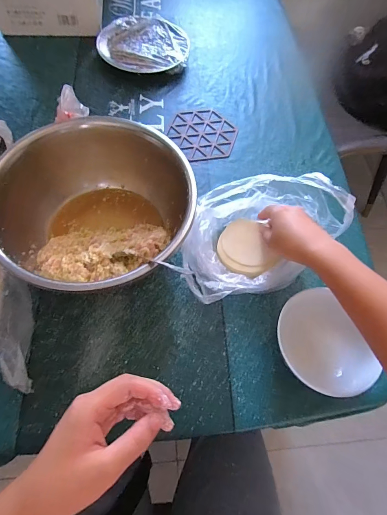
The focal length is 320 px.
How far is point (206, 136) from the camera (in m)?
0.596
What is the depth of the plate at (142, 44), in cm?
68.6
